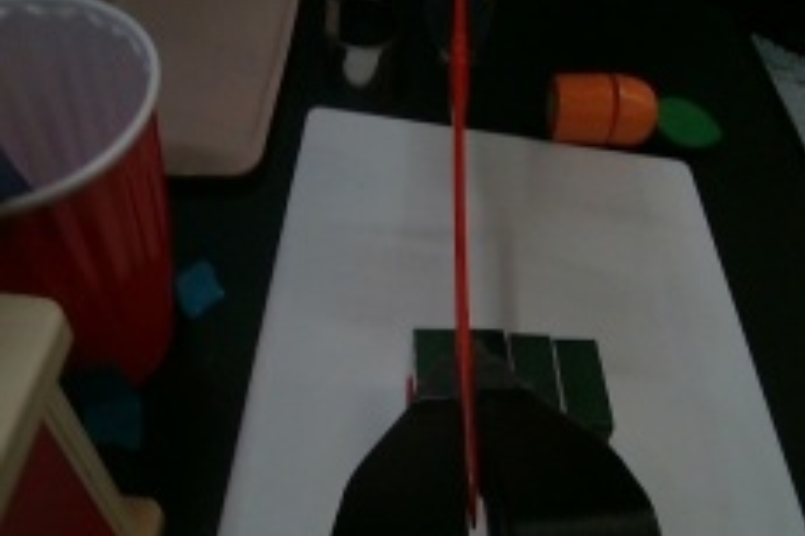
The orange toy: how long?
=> 77 mm
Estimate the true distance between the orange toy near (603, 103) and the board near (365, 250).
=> 186 mm
